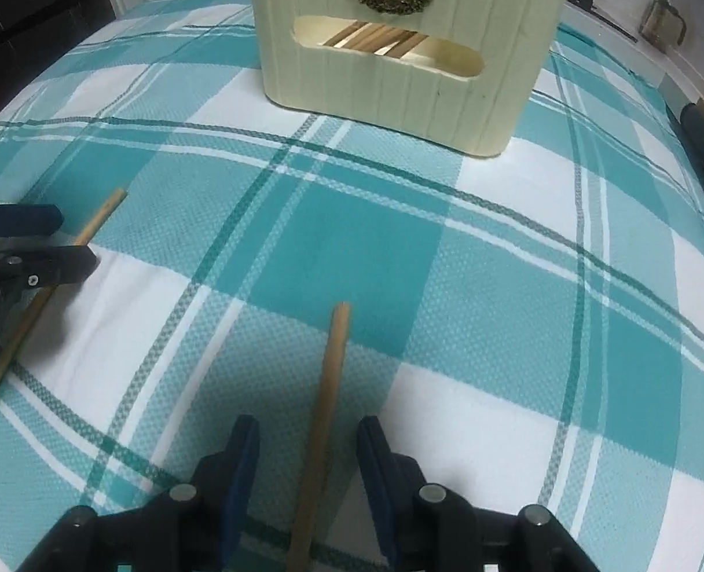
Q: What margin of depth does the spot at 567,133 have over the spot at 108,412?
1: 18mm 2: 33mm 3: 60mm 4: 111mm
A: 4
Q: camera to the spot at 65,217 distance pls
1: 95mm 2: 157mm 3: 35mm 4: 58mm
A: 2
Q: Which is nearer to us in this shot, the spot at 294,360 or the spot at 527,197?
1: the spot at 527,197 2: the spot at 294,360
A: 2
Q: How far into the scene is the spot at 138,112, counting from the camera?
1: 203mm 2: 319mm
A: 1
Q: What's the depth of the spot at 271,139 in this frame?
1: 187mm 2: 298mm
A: 1
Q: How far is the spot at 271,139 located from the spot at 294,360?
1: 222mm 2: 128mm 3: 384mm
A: 2
